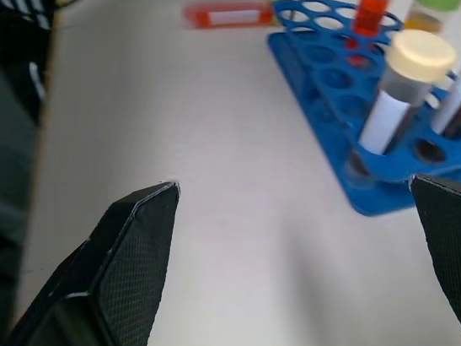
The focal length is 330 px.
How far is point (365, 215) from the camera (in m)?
0.25
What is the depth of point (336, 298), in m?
0.20
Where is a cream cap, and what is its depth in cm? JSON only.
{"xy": [418, 55], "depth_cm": 17.0}
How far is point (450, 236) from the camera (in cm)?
8.0
